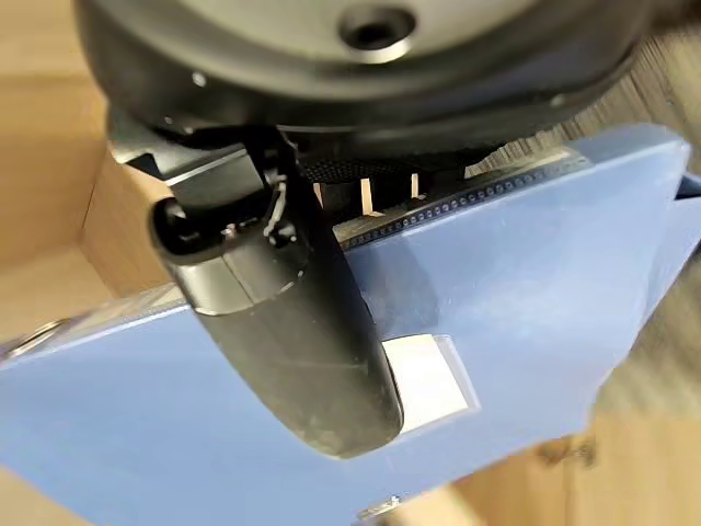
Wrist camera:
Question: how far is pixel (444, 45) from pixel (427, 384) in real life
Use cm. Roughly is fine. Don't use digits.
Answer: twelve centimetres

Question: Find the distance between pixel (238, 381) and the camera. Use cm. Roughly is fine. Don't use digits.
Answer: twelve centimetres

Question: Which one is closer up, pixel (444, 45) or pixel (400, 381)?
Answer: pixel (444, 45)

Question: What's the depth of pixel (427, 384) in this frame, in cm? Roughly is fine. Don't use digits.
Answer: thirteen centimetres

